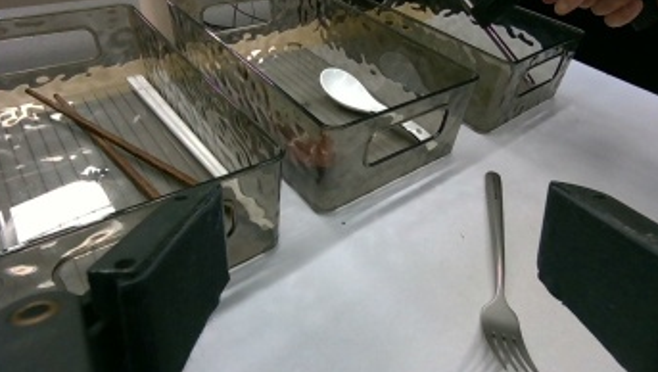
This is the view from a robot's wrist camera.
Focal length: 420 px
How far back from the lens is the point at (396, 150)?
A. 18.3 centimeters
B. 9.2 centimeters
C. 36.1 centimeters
C
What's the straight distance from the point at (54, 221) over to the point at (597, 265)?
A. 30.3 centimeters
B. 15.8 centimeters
A
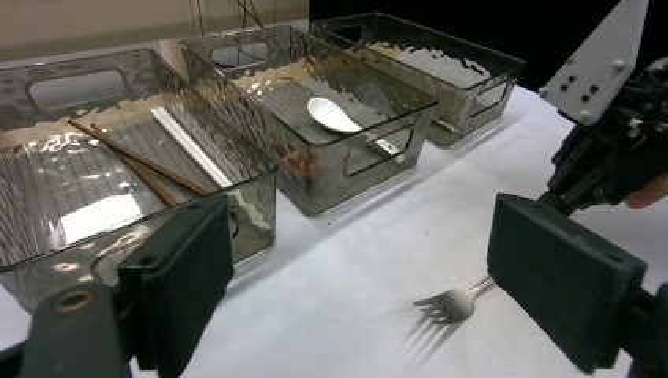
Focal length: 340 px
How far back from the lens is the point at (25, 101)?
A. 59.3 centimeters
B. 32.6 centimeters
B
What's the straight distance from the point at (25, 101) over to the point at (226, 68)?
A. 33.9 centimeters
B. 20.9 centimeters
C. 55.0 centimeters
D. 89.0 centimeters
B
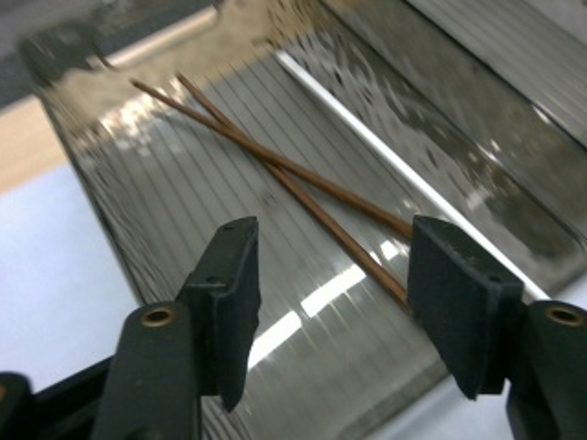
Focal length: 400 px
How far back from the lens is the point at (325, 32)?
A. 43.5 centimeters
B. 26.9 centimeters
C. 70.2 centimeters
B
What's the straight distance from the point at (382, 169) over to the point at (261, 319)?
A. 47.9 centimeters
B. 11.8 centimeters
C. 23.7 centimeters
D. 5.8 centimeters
B
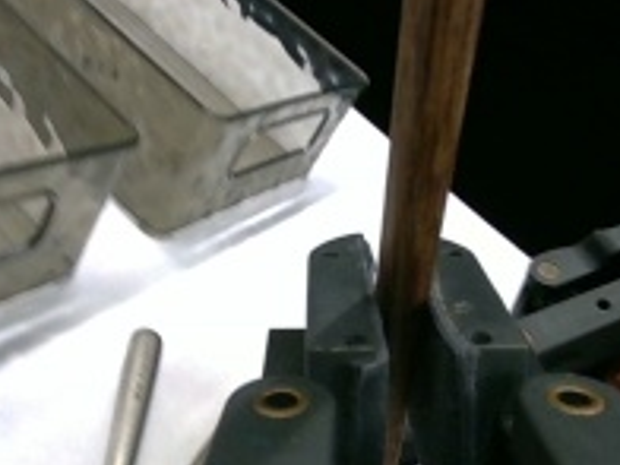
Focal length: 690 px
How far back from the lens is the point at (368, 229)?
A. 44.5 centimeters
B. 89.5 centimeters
A
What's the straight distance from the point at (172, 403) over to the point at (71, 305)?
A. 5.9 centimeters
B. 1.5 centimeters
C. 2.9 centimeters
A
